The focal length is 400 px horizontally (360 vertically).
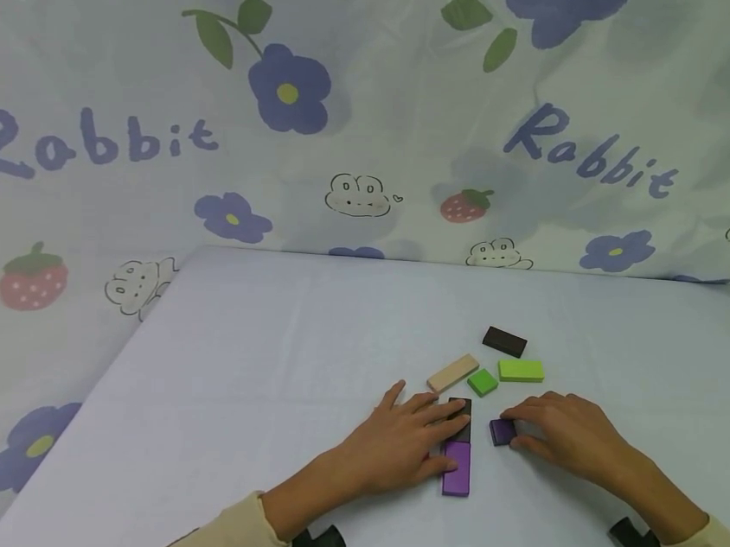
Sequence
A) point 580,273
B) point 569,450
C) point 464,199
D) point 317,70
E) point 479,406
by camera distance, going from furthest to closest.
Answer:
point 580,273 → point 464,199 → point 479,406 → point 317,70 → point 569,450

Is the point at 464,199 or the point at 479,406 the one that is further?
the point at 464,199

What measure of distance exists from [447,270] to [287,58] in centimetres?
41.8

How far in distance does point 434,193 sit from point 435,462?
0.383m

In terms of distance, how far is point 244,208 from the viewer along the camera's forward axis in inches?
26.43

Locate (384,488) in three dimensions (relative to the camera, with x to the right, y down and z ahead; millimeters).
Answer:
(20, 232, 395)

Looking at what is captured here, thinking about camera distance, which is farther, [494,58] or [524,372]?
[524,372]

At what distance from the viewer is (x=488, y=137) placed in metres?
0.479

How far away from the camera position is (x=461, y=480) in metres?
0.437

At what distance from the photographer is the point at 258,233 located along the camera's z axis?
715 mm

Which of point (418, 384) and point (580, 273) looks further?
point (580, 273)

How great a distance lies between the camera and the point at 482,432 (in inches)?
18.93

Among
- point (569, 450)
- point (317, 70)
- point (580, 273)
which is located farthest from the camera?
point (580, 273)

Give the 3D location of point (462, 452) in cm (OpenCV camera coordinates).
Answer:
(11.4, 23.3, 45.9)

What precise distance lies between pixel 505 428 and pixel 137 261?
0.562 metres

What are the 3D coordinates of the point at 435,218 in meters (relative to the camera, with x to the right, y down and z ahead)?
(0.109, -0.095, 0.610)

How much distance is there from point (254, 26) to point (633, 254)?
24.89 inches

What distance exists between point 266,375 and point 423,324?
0.756ft

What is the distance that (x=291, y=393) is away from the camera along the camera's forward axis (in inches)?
21.65

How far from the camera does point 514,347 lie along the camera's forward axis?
560 millimetres

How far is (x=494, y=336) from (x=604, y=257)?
257mm

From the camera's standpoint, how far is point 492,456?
1.525 feet

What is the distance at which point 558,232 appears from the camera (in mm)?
598
